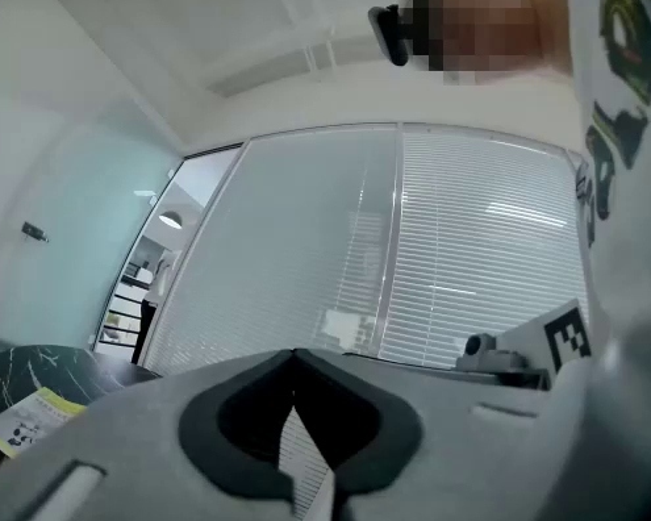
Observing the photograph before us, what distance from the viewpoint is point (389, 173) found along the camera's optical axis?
3.001 ft

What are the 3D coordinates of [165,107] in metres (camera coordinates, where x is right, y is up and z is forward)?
(-1.508, 1.519, 1.252)

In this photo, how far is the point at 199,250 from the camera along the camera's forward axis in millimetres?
1005

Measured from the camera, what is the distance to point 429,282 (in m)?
0.694

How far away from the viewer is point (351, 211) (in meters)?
0.879

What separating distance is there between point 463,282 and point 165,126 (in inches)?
97.65

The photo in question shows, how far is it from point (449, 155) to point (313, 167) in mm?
712

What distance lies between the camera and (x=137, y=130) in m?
1.056

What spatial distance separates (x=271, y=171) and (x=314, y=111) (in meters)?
0.621

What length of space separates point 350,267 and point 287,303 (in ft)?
0.947

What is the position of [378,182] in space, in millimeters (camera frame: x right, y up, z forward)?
(256, 369, 910)

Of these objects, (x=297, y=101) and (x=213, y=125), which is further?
(x=213, y=125)

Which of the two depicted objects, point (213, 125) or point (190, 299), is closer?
point (190, 299)

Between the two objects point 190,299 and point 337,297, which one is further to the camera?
point 190,299

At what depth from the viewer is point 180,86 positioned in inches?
51.95

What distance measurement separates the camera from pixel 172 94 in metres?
1.275

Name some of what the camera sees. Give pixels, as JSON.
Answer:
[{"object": "white-and-yellow book", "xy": [32, 415]}, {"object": "table", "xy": [7, 376]}]

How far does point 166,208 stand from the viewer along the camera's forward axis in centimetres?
280.7
